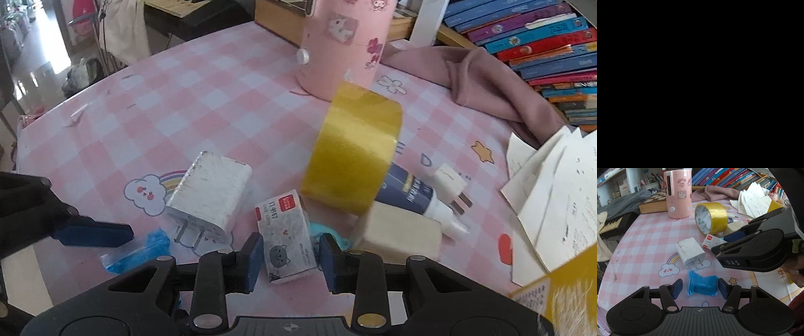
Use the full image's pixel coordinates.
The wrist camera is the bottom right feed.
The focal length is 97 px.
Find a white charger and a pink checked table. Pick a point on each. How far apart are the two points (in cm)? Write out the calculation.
White charger: pixel (690, 251), depth ≈ 17.5 cm
Pink checked table: pixel (648, 235), depth ≈ 24.2 cm
Gap across the image ≈ 14.0 cm
Depth gap = 24.2 - 17.5 = 6.7 cm
Straight-line distance = sqrt(gap across the image^2 + depth gap^2) = sqrt(14.0^2 + 6.7^2) = 15.5 cm
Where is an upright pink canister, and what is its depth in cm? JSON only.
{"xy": [678, 192], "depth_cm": 22.0}
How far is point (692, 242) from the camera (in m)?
0.190
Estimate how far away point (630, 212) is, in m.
0.306
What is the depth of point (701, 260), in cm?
18.6
